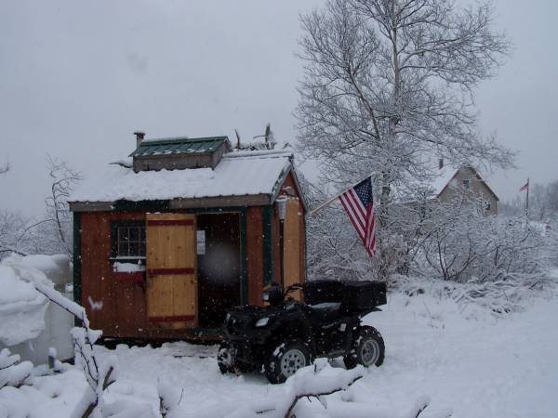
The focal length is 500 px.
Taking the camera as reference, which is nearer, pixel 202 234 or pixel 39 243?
pixel 202 234

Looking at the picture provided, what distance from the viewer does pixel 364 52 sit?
16.4 metres

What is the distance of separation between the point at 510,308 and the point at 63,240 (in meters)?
13.6

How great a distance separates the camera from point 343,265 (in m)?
15.2

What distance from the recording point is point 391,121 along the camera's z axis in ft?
52.9

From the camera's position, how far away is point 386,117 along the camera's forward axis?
53.3ft

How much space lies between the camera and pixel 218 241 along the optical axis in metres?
11.5

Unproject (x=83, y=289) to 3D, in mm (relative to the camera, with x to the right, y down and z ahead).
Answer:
(-3680, 1512, 9477)

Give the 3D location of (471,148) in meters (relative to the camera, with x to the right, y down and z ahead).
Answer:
(5.89, -1.86, 15.39)

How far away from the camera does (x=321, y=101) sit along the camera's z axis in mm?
16375

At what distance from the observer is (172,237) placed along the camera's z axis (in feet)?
29.1

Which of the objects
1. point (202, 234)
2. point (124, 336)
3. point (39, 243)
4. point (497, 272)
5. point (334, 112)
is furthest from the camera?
point (39, 243)

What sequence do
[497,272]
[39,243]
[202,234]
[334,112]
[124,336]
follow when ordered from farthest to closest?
[39,243] → [334,112] → [497,272] → [202,234] → [124,336]

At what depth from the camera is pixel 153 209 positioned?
918cm

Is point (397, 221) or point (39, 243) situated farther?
point (39, 243)

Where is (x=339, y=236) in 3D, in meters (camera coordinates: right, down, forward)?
(1.84, 0.83, 15.24)

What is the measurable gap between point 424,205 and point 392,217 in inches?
37.6

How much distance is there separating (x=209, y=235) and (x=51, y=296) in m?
9.93

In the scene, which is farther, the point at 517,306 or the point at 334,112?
the point at 334,112

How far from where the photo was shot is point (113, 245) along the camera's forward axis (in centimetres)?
935

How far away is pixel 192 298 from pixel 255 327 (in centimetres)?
265

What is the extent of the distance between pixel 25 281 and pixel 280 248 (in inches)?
212

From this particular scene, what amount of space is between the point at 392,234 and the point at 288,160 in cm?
588
